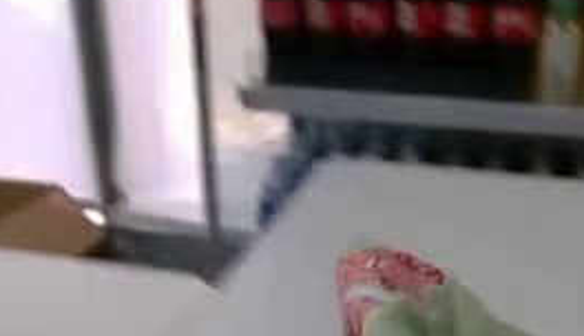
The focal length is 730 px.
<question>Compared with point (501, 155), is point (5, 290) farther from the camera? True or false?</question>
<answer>False</answer>
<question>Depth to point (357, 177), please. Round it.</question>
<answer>The depth of point (357, 177) is 0.6 metres.</answer>
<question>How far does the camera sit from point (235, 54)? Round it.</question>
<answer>Point (235, 54) is at a depth of 1.8 metres.</answer>
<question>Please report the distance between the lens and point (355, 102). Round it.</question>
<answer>Along the camera's viewing axis, point (355, 102) is 1.1 metres out.</answer>
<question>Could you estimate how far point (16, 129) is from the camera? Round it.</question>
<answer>In this image, the depth of point (16, 129) is roughly 2.1 metres.</answer>
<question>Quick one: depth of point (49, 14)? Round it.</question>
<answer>The estimated depth of point (49, 14) from the camera is 2.0 metres.</answer>
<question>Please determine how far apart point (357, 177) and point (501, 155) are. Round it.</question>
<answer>A straight line from point (357, 177) to point (501, 155) would be 0.7 metres long.</answer>
